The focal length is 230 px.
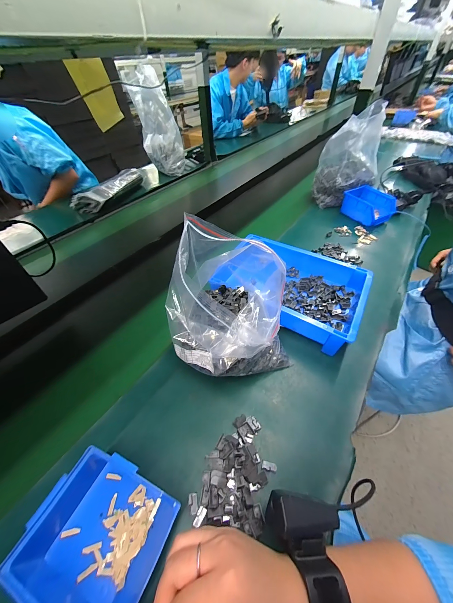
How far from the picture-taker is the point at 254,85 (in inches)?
82.75

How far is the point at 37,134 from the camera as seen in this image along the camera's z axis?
92.6cm

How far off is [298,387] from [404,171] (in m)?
1.202

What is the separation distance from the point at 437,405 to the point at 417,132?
5.973 ft

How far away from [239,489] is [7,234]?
103.9 centimetres

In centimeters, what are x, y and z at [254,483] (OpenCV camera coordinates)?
(3.8, 24.7, 30.7)

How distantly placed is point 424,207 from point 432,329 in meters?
0.564

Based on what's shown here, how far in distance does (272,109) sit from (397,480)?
2650 mm

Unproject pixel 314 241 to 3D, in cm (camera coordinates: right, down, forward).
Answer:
(27.6, -18.9, 70.7)

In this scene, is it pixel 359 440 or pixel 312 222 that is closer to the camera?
pixel 312 222

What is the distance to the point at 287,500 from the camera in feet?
0.726

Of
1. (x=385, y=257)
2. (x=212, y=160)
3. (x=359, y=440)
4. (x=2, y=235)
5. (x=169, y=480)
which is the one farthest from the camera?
(x=212, y=160)

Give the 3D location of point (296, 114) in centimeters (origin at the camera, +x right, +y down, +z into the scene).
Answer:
(65.0, -174.1, 210.2)

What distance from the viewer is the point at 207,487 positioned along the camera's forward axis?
0.304 metres

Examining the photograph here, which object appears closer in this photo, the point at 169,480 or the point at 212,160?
the point at 169,480

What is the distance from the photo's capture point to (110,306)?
64.8 centimetres

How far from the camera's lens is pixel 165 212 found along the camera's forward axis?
3.839ft

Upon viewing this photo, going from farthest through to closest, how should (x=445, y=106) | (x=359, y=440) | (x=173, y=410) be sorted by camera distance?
1. (x=445, y=106)
2. (x=359, y=440)
3. (x=173, y=410)

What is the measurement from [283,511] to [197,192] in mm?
1379

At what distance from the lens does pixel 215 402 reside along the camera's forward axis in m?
0.384

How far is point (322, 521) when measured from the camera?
0.225 metres

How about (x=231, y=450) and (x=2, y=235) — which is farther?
(x=2, y=235)

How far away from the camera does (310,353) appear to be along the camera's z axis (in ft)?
1.474
